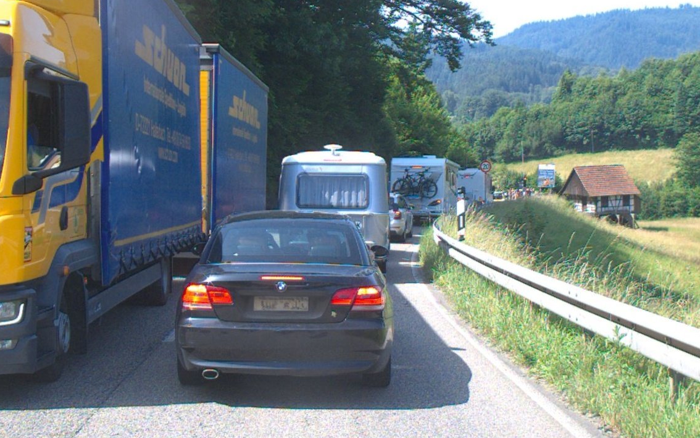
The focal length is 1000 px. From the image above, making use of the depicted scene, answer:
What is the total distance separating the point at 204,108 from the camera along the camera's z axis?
1795 centimetres

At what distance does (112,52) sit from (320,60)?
35.6m

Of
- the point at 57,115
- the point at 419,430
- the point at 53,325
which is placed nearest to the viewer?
the point at 419,430

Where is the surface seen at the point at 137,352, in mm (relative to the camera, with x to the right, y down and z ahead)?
(-2078, 1243, 9694)

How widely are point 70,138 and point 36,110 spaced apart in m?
0.98

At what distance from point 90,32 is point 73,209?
182 centimetres

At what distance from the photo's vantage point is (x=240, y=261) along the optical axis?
765 centimetres

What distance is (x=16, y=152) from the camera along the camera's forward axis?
24.6 feet

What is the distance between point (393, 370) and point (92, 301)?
10.0 feet

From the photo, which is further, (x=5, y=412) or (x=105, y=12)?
(x=105, y=12)

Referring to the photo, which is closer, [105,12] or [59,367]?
[59,367]

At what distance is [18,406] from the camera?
7.12 meters

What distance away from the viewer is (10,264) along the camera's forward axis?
7.36m

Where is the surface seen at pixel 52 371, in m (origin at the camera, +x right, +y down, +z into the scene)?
(-2.53, 1.24, 8.41)

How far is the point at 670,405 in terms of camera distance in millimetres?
6393

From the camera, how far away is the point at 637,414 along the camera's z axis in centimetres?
653

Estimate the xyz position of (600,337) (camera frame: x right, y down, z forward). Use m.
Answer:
(2.15, 0.97, 8.67)

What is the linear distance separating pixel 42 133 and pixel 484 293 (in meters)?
6.30

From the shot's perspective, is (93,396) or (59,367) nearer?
(93,396)

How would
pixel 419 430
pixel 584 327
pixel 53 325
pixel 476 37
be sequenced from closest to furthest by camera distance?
1. pixel 419 430
2. pixel 53 325
3. pixel 584 327
4. pixel 476 37

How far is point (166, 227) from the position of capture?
1262cm

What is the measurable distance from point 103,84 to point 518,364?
467 cm

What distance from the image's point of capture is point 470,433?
663 cm
